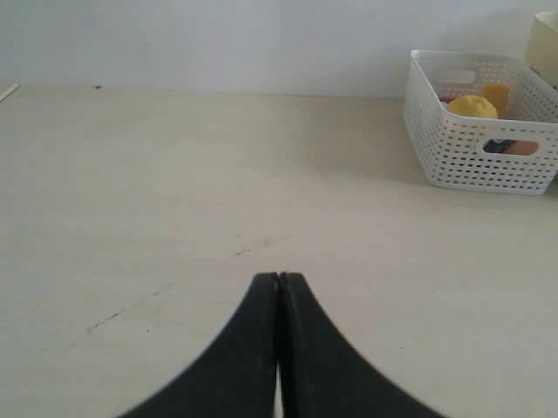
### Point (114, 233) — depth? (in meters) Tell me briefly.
Depth: 0.394 m.

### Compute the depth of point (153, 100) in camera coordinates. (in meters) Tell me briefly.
Around 0.632 m.

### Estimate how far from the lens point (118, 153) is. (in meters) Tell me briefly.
About 0.509 m from the camera.

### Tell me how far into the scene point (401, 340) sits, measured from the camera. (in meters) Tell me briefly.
Point (401, 340) sits about 0.313 m away.

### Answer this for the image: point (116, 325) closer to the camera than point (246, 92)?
yes

